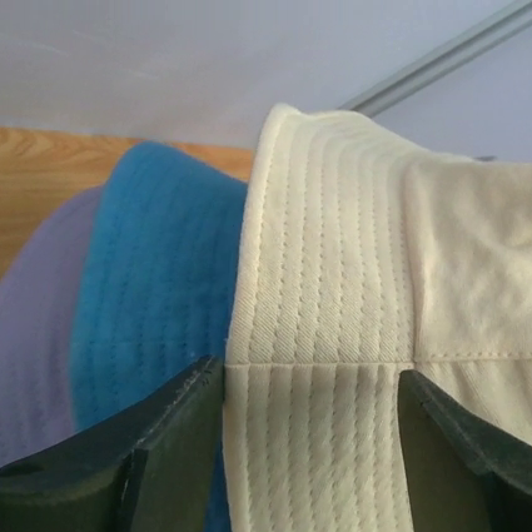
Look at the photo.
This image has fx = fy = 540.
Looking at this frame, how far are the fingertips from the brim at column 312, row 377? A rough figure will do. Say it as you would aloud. One centimetre
